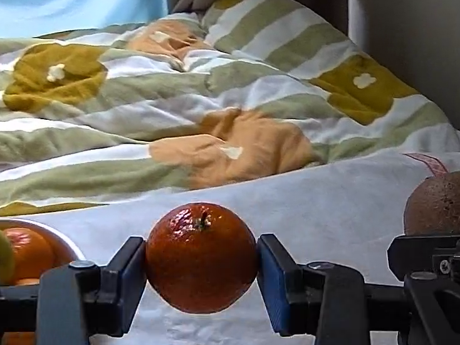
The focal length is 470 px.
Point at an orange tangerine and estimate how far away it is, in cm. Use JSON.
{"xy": [201, 257], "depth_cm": 13.4}
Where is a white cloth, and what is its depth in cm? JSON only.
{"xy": [336, 202], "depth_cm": 45.0}
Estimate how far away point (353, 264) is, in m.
0.381
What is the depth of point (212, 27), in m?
1.309
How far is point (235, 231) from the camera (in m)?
0.139
